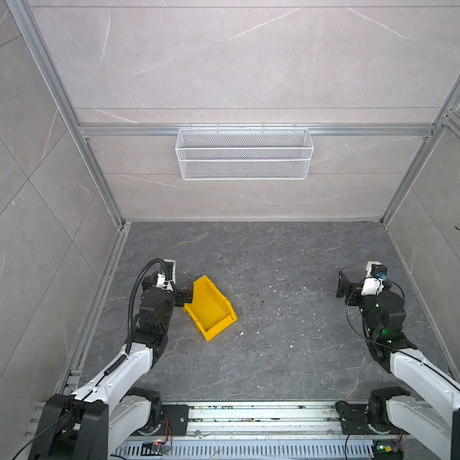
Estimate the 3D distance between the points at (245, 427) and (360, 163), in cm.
96.0
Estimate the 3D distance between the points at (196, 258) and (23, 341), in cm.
57.7
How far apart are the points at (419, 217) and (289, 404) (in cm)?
82.6
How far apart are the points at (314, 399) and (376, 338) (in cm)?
27.2
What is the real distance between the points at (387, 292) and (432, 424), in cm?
26.3
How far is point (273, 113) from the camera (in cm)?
91.1
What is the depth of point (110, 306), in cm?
97.4
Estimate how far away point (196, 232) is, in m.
1.198
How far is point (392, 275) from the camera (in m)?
1.058
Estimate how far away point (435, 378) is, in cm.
51.2
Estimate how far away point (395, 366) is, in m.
0.598
